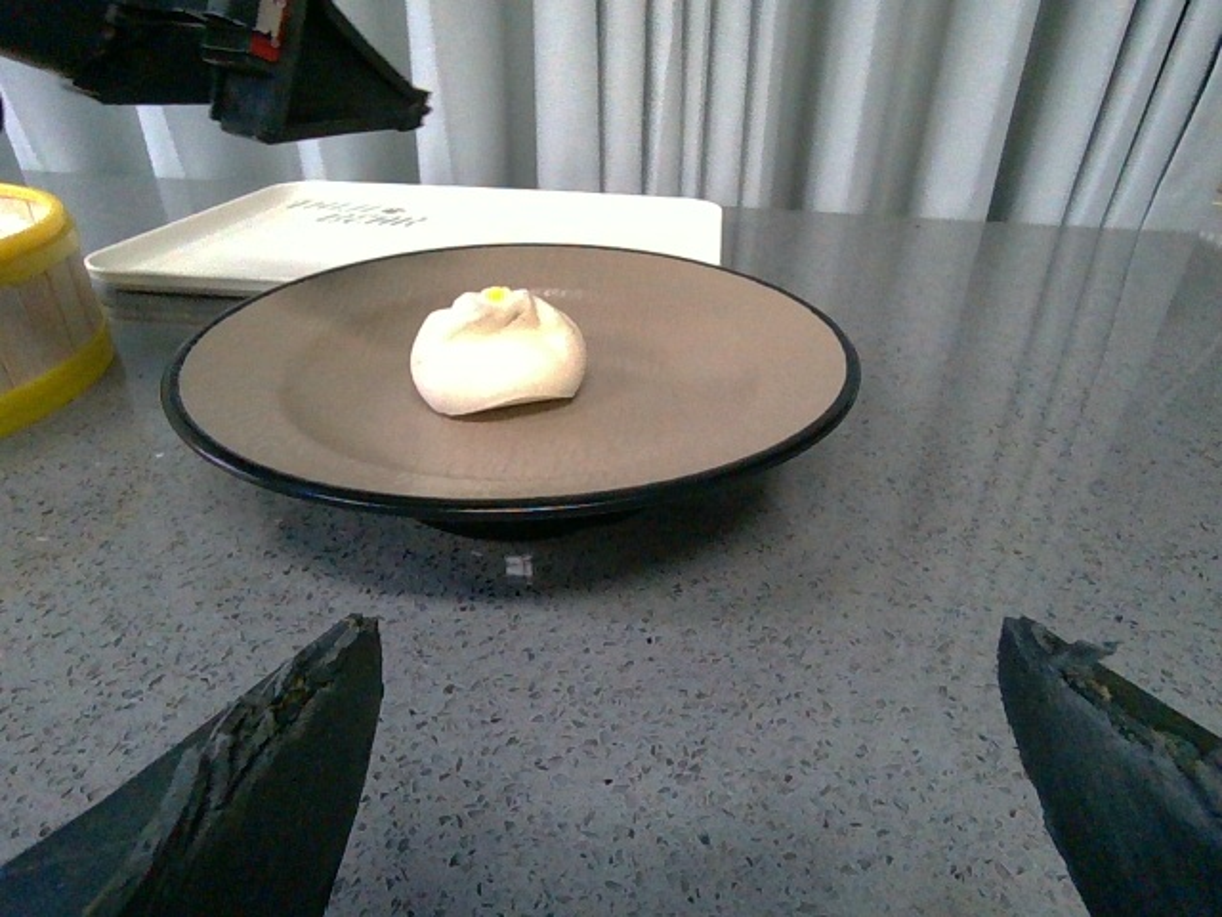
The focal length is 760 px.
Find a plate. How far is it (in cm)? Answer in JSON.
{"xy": [764, 365], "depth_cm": 27.4}
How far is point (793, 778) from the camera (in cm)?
16.8
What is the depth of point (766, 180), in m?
0.674
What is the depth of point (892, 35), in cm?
60.3
